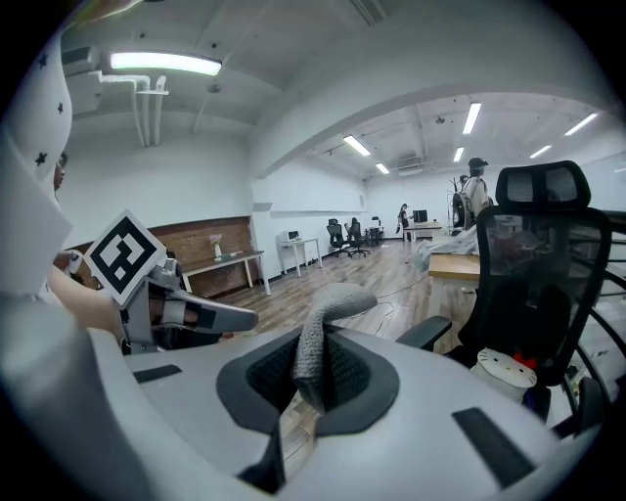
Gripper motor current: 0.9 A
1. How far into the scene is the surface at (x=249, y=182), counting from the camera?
2.54 m
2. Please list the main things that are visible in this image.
The image shows a gripper holding a grey textured item, a black-and-white square marker, office chairs, tables, people, ceiling lights and a wood-patterned floor.
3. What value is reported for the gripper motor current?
The reported gripper motor current is 0.9 A.
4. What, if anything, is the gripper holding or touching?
The gripper is holding a grey, textured item that appears soft.
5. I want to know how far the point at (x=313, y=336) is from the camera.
0.08 m
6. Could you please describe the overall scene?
The photo is a wide-angle view of a bright room with white walls, long ceiling lights and a wood-patterned floor. Tables and office chairs stand around the room, and a few people are present. In the foreground, a pale gripper holds a grey textured item.
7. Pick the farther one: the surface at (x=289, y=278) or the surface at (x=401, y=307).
the surface at (x=289, y=278)
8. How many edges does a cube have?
A cube has twelve edges.
